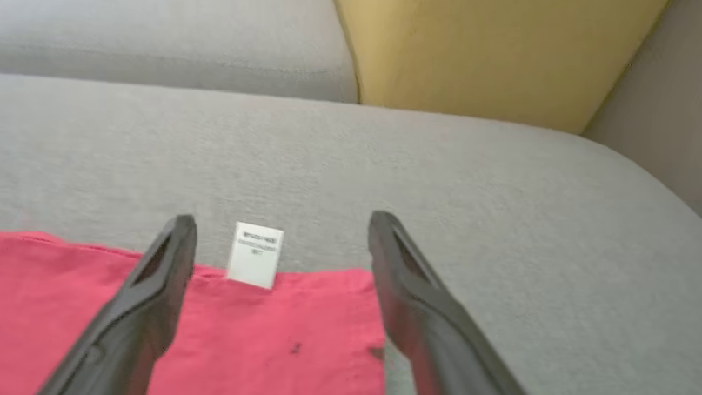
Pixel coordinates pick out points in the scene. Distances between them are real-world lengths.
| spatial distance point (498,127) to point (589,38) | 167 mm |
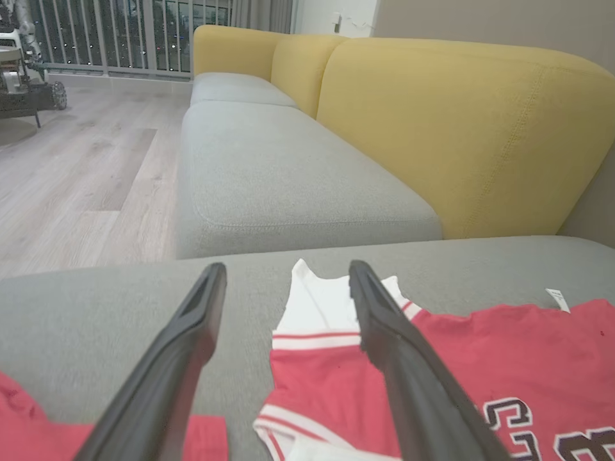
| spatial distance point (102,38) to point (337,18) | 2622 mm |
